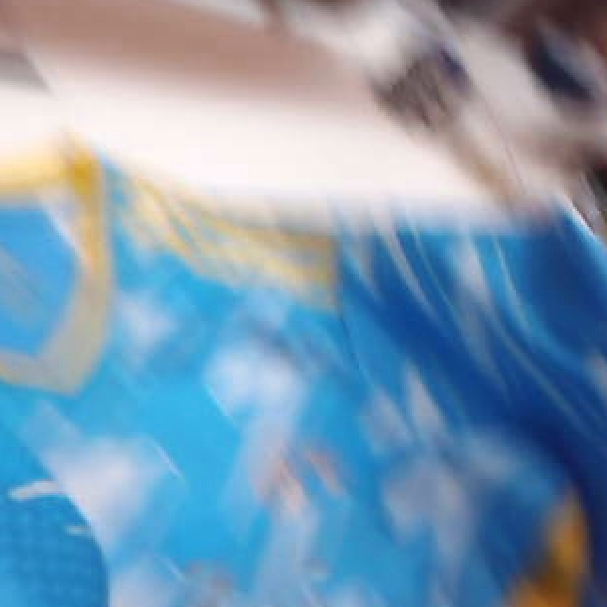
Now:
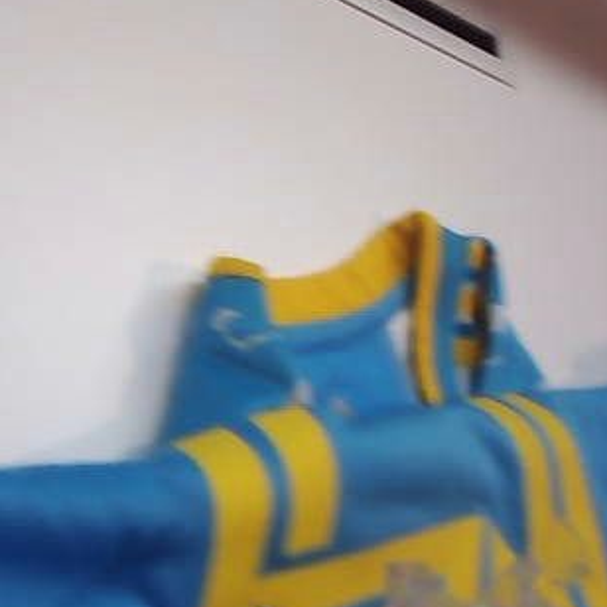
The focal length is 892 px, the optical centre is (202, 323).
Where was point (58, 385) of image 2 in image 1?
out of view
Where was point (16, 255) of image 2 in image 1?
out of view
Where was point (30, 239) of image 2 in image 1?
out of view
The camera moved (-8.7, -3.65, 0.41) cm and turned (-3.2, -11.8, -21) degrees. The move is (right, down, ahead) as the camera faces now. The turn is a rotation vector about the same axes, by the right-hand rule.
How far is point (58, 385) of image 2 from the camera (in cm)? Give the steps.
Match in image 1: out of view, so can't triangulate
Depth ≈ 22.6 cm
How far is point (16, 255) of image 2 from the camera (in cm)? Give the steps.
Match in image 1: out of view, so can't triangulate
Depth ≈ 23.3 cm
